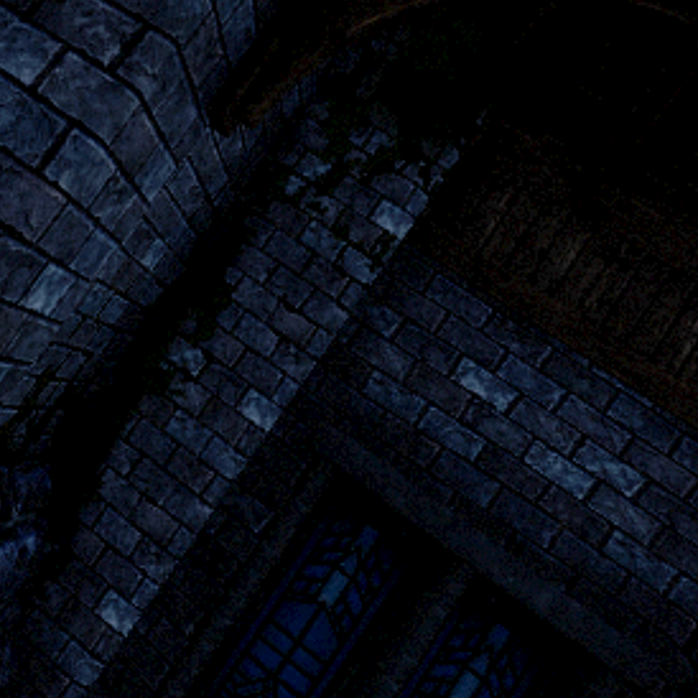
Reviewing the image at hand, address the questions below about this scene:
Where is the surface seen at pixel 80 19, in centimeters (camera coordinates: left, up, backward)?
(82, 100, -226)

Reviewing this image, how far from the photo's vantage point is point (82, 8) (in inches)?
89.2

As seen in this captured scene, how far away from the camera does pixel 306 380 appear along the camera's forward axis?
5.50m

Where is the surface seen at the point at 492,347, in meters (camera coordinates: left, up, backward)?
(-0.88, 0.05, -5.59)

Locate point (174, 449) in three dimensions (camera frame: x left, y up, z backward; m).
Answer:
(1.13, -0.61, -5.15)

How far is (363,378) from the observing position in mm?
5526

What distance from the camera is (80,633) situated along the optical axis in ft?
16.5

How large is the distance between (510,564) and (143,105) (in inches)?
154

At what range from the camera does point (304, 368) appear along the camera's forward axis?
5240 millimetres

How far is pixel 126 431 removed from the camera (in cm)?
514

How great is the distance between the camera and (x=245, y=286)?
524 centimetres

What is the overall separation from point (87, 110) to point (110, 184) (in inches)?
12.9

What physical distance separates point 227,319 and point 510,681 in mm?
2923

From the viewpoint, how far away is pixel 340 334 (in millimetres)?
5539

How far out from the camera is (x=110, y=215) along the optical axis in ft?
8.86
